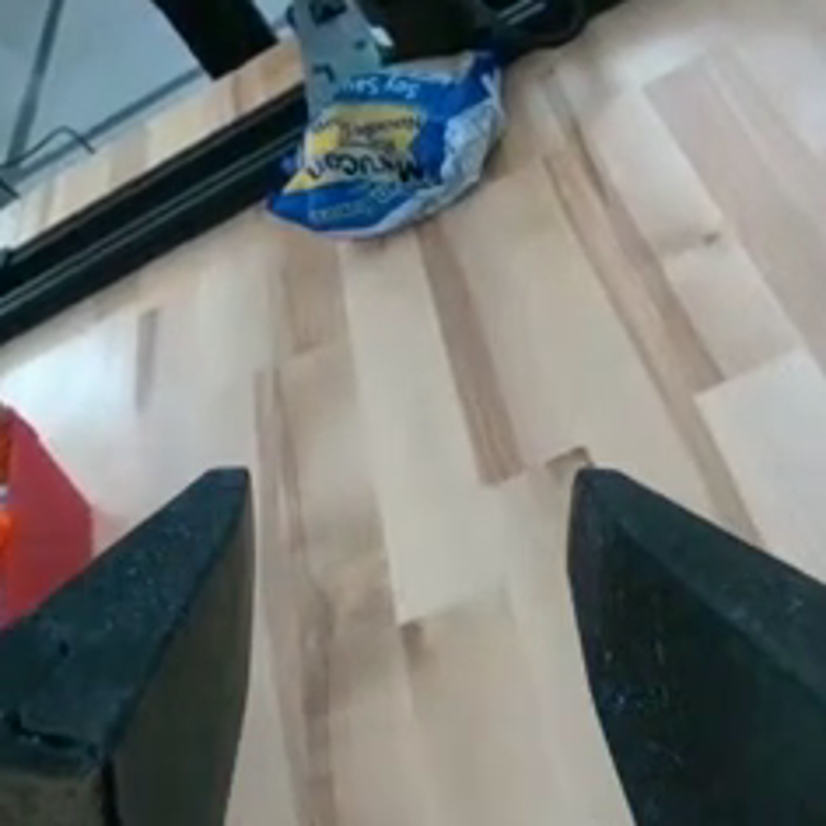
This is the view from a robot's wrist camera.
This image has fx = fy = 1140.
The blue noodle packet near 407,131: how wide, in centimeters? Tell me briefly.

The blue noodle packet near 407,131 is roughly 10.7 centimeters across.

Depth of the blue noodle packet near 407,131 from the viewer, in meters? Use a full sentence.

Seen from the camera, the blue noodle packet near 407,131 lies at a depth of 0.594 meters.

